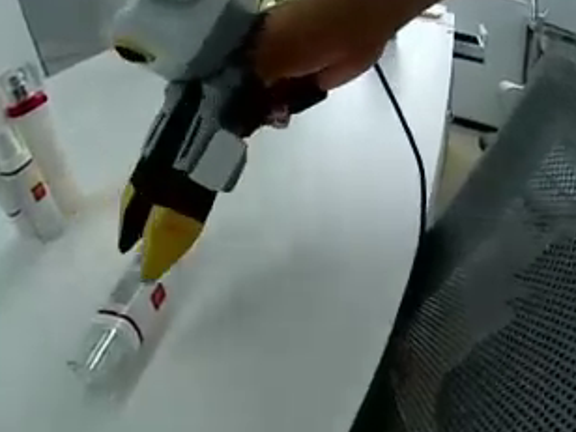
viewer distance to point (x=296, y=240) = 29.3 cm
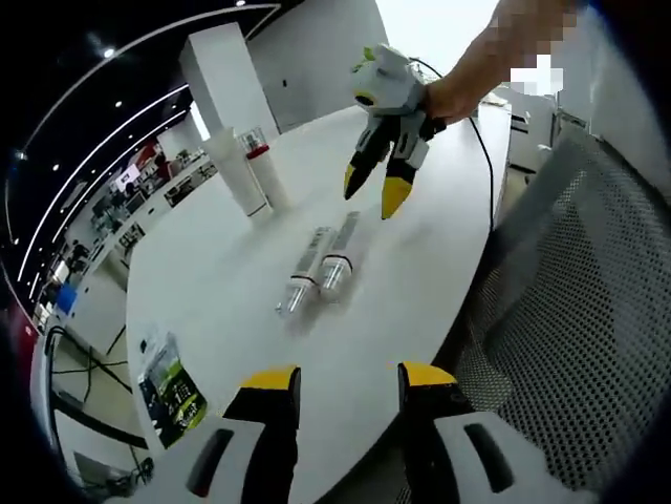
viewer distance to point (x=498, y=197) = 26.7 cm
